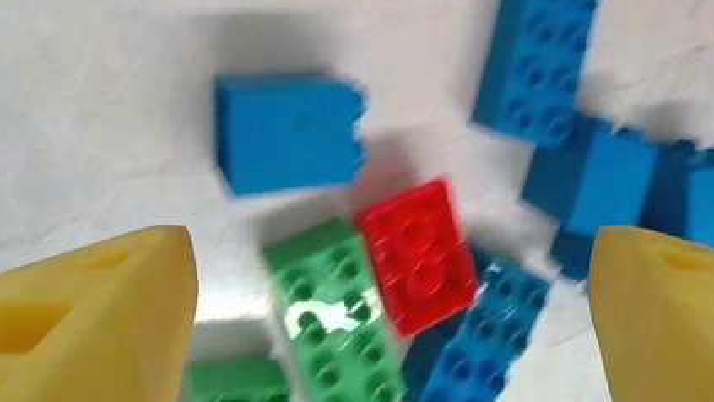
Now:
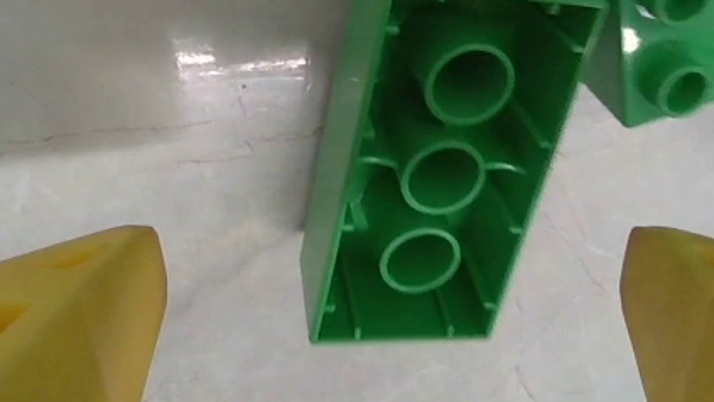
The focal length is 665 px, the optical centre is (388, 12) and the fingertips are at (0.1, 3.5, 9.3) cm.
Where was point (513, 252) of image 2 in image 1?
out of view
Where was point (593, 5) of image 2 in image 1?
[285, 390]
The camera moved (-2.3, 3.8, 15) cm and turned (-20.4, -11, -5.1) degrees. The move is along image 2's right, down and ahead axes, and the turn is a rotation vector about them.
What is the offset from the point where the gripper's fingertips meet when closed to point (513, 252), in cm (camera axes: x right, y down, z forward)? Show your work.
Same point in image 1: out of view, so can't triangulate
Estimated depth ~ 10.5 cm
Right of the camera = (x - centre x) * depth / focal length = (513 - 388) * 10.5 / 665 = 2.0 cm
Down from the camera = (y - centre y) * depth / focal length = (252 - 12) * 10.5 / 665 = 3.8 cm
Offset = (right, down, depth) - fingertips = (2.0, 3.8, 10.5) - (0.1, 3.5, 9.3) = (1.9, 0.3, 1.2) cm
Would closing now pinch that exact spot? maybe
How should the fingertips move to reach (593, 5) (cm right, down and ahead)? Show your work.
Same point in image 1: (285, 390)
Lens distortion: small
Corrected for the turn = (285, 390) rotated by (20.4, 11, 5.1) degrees = (400, 113)
Parallax in x = 400 - 593 = -193 px
Pixels from centre = 400 - 388 = 12 px
Depth = (focal length * move right - pixels from centre * move ahead) / parallax = (665 * (-2.3) - 12 * 15) / (-193) = (-1529.5 - 180) / (-193) = -1709.5 / (-193) = 8.9 cm
Right of the camera = (x - centre x) * depth / focal length = (593 - 388) * 8.9 / 665 = 2.7 cm
Down from the camera = (y - centre y) * depth / focal length = (5 - 12) * 8.9 / 665 = -0.1 cm
Offset = (right, down, depth) - fingertips = (2.7, -0.1, 8.9) - (0.1, 3.5, 9.3) = (2.6, -3.6, -0.4) cm
Would closing now pinch that exact spot? no
